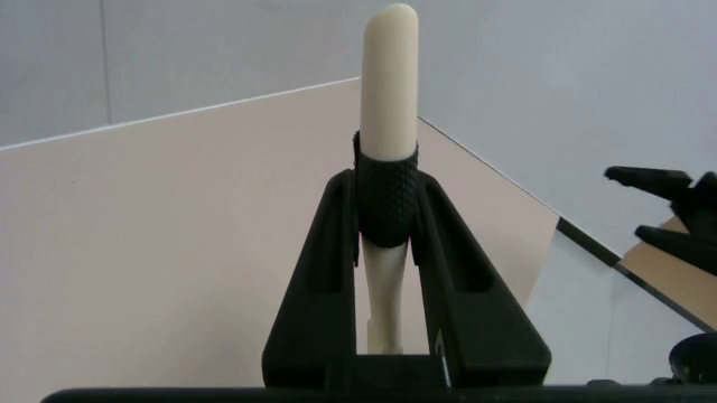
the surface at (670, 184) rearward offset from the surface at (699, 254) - 49 mm.
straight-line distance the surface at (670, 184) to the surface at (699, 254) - 81 mm.
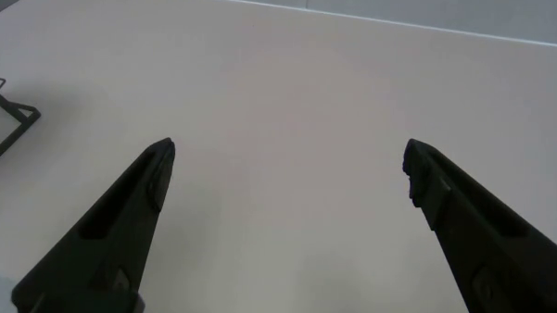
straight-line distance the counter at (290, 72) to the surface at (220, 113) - 126 mm.
